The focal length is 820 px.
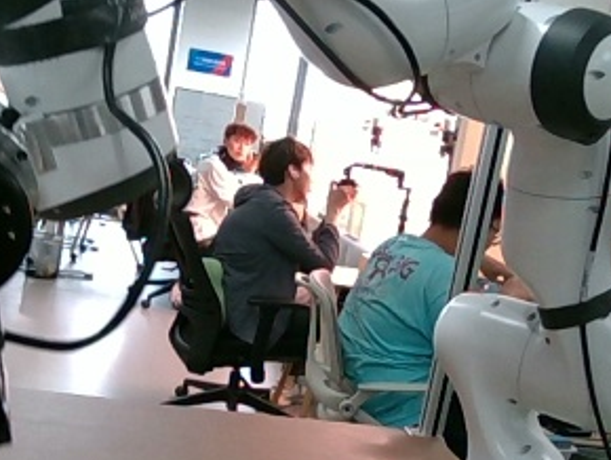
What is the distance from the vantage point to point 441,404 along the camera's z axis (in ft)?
5.192

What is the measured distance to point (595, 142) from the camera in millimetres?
666

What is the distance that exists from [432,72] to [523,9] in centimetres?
8.3

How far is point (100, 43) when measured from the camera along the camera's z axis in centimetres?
42.8

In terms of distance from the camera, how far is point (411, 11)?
561mm

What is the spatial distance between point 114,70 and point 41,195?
0.077 m

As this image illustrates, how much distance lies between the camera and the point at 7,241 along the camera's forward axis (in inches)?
14.32

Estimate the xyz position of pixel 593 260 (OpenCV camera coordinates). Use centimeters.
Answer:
(25.8, 2.8, 74.0)

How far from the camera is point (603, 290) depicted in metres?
0.753

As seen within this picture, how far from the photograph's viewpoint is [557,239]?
733 millimetres

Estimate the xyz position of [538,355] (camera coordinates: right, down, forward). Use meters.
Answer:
(0.230, 0.124, 0.811)

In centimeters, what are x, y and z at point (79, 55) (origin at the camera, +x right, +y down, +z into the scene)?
(-11.9, -9.1, 42.6)

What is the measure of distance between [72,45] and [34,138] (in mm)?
52

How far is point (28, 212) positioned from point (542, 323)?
0.573 meters

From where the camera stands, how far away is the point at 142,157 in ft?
1.451

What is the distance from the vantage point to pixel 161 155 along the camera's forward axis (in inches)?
17.52
